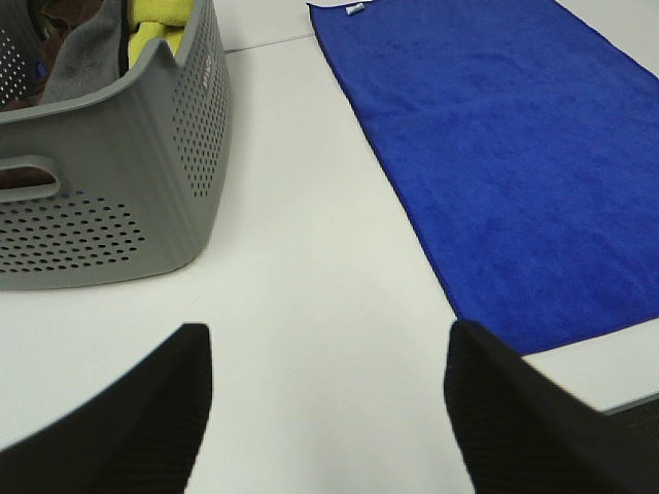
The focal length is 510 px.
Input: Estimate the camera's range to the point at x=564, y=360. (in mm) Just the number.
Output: 377
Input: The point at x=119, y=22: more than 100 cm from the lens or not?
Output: nope
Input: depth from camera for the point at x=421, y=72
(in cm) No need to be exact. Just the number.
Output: 62
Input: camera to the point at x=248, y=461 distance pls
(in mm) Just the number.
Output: 347
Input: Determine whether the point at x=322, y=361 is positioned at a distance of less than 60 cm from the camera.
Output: yep
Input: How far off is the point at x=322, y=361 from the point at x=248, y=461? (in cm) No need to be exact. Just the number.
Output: 9
